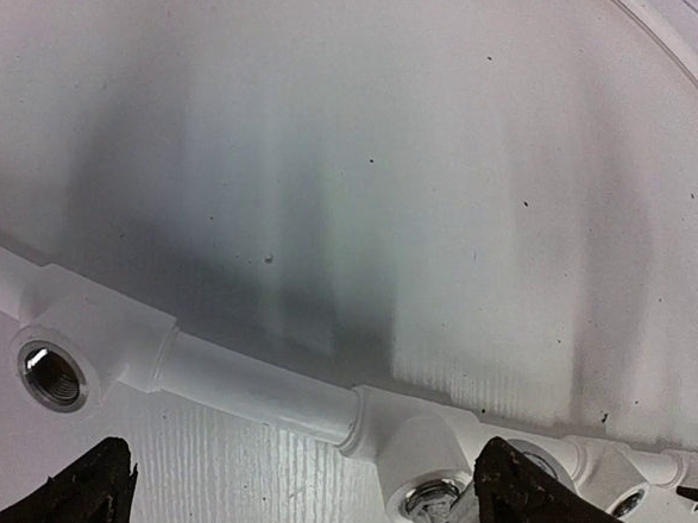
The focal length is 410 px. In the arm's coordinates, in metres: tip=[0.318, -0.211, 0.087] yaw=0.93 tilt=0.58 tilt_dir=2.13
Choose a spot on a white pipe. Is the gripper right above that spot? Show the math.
White pipe: pixel (205, 372)
Going straight down, the gripper lands at: (271, 400)
Gap right in the image: about -0.027 m
Gap up in the image: about 0.011 m
Image right, in the arm's axes = (cos(yaw), sin(yaw)) = (cos(0.93), sin(0.93)) = (0.598, 0.802)
Image up, in the arm's axes = (-sin(yaw), cos(yaw)) = (-0.802, 0.598)
Move = gap right * image right + gap up * image up = -0.027 * (0.598, 0.802) + 0.011 * (-0.802, 0.598) = (-0.025, -0.015) m
New position = tip + move = (0.318, -0.211) + (-0.025, -0.015) = (0.293, -0.226) m
Length of the move = sqrt((-0.025)^2 + (-0.015)^2) = 0.029 m
Lined up (within 0.02 m)? 0.029 >= 0.02, so no
